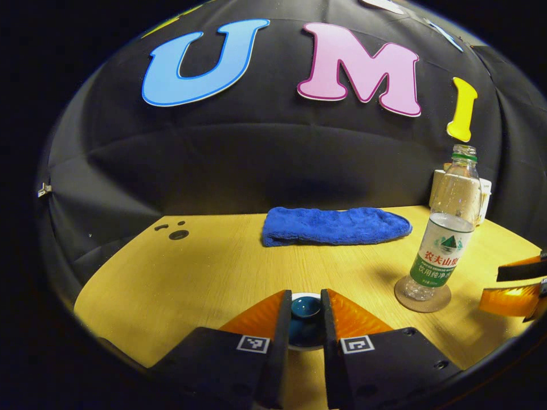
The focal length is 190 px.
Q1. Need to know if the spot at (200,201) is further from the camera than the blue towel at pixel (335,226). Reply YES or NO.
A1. YES

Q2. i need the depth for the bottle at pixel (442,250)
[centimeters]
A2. 12.3cm

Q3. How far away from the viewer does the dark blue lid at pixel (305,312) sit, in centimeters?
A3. 10.9cm

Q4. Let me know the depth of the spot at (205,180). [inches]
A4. 17.6in

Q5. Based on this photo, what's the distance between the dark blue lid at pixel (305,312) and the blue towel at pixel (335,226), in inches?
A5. 11.7in

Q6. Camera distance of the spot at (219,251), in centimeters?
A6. 34.2cm

